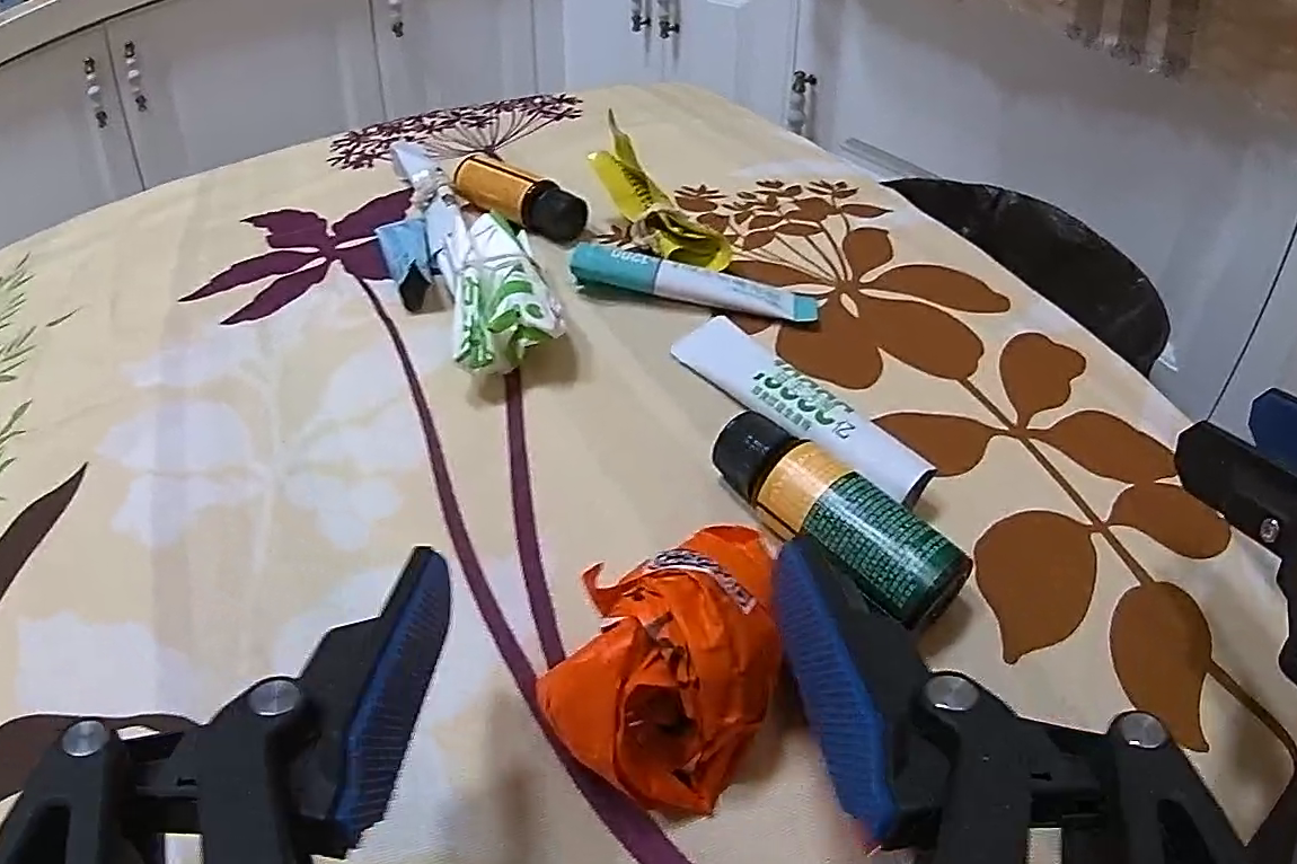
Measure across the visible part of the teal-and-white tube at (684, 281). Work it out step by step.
True size: about 9.2 cm
Edge pixels: (568, 260), (820, 306)
Size in the image = sqrt((820 - 568)^2 + (306 - 260)^2) = 256 px
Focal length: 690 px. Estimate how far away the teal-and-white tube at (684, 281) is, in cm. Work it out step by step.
Distance = focal length * true size / size in the image = 690 * 9.2 / 256 = 24.8 cm
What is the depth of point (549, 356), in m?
0.225
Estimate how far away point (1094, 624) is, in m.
0.136
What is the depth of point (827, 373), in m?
0.214
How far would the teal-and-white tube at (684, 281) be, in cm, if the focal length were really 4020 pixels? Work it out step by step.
Distance = focal length * true size / size in the image = 4020 * 9.2 / 256 = 144.5 cm
